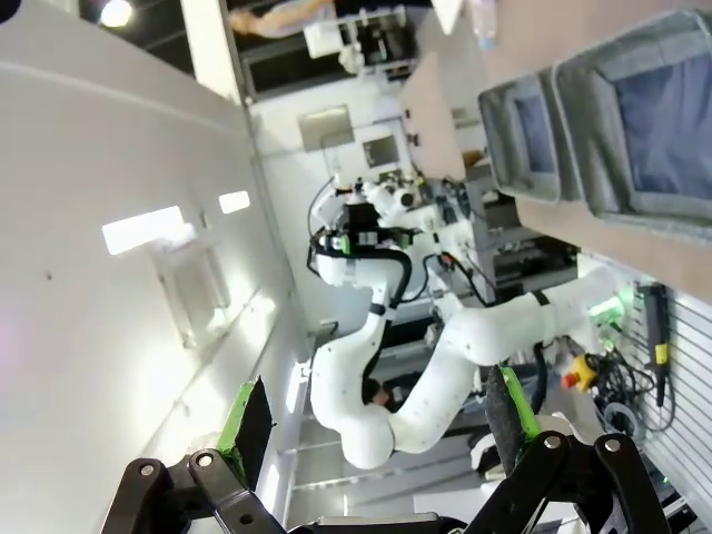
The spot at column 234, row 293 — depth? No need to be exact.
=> 13 ft
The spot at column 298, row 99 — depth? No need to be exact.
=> 19 ft
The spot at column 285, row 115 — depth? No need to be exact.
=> 19 ft
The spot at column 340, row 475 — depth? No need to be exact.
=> 13 ft
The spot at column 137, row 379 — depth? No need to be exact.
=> 7 ft
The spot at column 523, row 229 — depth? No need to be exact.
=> 6 ft
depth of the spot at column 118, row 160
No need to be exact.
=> 8 ft
